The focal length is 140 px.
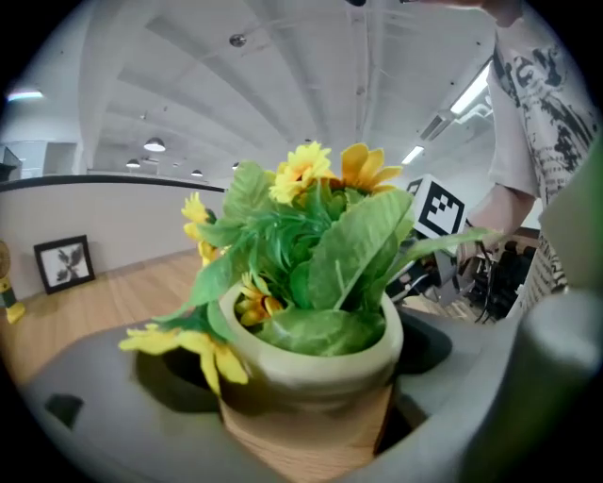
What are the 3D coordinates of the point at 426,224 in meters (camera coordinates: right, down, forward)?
(0.121, -0.015, 0.111)

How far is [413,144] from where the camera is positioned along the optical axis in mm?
2992

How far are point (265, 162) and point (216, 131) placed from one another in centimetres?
212.7

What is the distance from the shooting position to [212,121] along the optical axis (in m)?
2.919

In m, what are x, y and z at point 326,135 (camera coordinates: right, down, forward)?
(0.784, -3.337, 3.892)

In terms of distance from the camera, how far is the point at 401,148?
3344 mm

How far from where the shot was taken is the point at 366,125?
2885 mm

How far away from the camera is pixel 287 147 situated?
470.5 centimetres

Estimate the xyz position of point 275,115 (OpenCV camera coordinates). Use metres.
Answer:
(-0.717, -3.400, 3.108)

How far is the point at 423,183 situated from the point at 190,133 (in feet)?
18.706

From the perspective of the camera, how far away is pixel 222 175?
5.454 meters

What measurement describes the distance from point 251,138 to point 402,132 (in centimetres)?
472.5

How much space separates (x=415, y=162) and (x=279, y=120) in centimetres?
421.0

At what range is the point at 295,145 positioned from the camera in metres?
4.622

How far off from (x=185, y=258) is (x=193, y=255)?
3.7cm

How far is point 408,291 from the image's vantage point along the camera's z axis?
0.446ft

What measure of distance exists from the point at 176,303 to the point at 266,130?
5.252 meters

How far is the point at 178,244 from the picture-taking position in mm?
422
